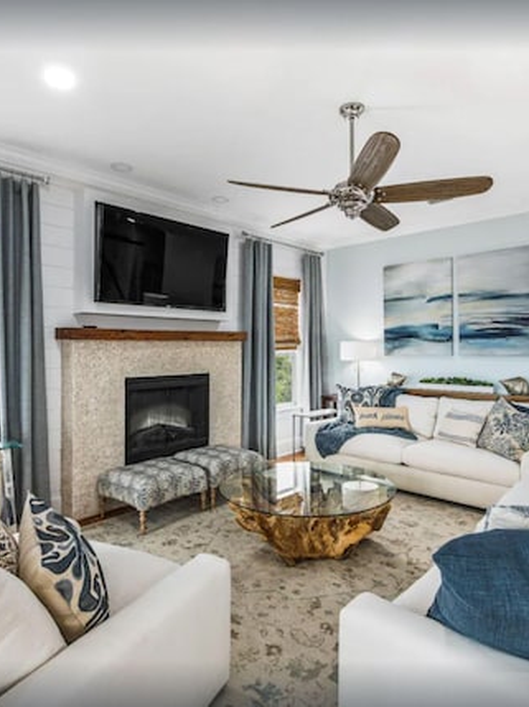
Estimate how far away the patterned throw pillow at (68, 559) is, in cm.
116.6
